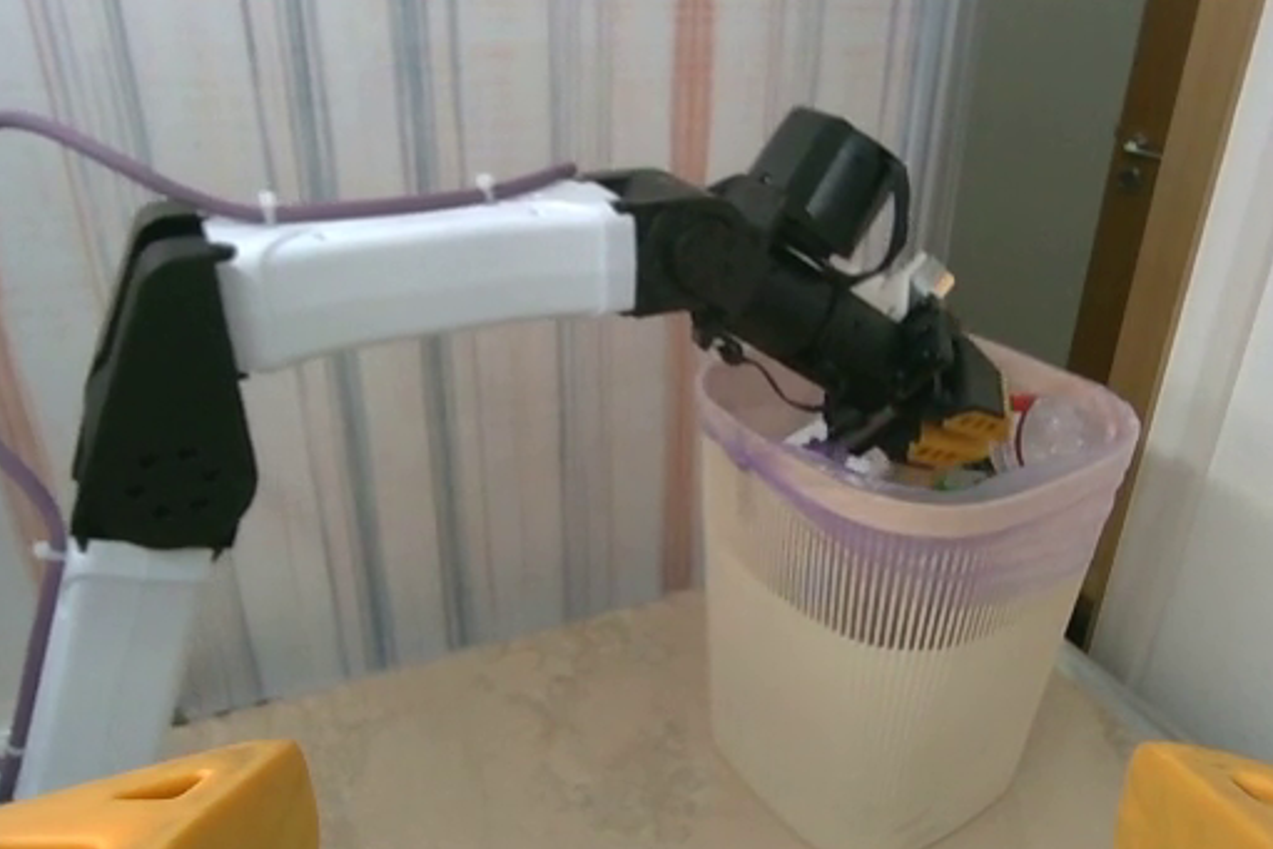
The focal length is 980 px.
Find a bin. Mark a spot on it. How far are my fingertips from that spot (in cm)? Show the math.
Where the fingertips would meet: at (716, 788), depth: about 9.4 cm
Bin: at (890, 621), depth: about 55.2 cm
Forward = object depth - fingertip depth = 55.2 - 9.4 = 45.8 cm
Right of the fingertips: about 10.1 cm
Down from the fingertips: about 7.1 cm
Total distance = sqrt(forward^2 + right^2 + down^2) = sqrt(45.8^2 + 10.1^2 + 7.1^2) = 47.4 cm
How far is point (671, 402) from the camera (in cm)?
92.8
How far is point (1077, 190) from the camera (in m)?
2.46
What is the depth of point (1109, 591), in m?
0.93
